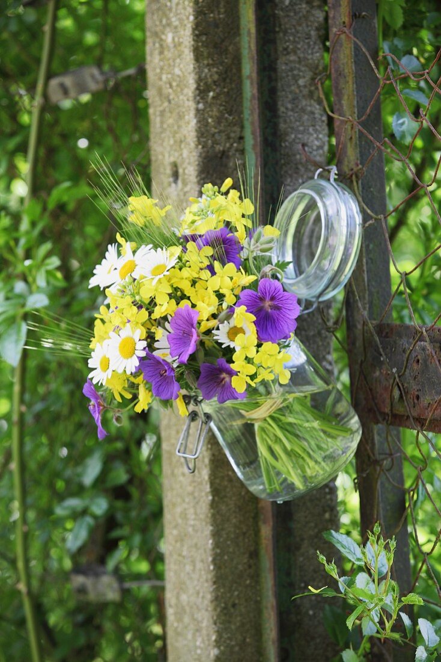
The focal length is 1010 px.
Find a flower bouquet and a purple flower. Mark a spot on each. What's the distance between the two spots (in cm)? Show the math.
Flower bouquet: at (215, 337), depth ≈ 77.3 cm
Purple flower: at (271, 310), depth ≈ 77.8 cm
Gap across the image ≈ 4.8 cm
Depth gap = 77.8 - 77.3 = 0.5 cm
Straight-line distance = sqrt(gap across the image^2 + depth gap^2) = sqrt(4.8^2 + 0.5^2) = 4.8 cm
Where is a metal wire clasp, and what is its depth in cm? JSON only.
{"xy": [198, 435], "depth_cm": 88.3}
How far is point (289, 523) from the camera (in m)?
1.016
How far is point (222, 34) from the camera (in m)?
0.994
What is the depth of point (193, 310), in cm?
76.2
